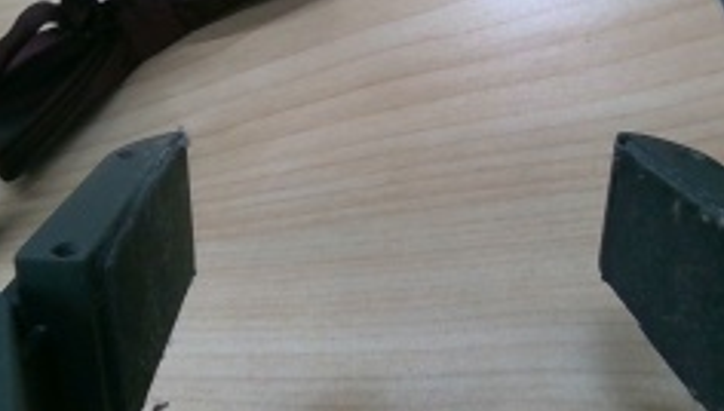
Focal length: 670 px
Does pixel [587, 133] appear closer to the camera than pixel [234, 142] in this picture? (yes/no)
Yes
What's the range from the camera to pixel [532, 173] in inches? A rough figure will do.
6
Please tell me the depth of pixel [157, 151] as seen from the camera. (in inches) A rough figure will do.
4
Depth estimate for pixel [102, 90], please. (in inches) A rough figure will do.
7
What's the z-distance of pixel [29, 176] from the camera in inches? A rough figure will do.
7
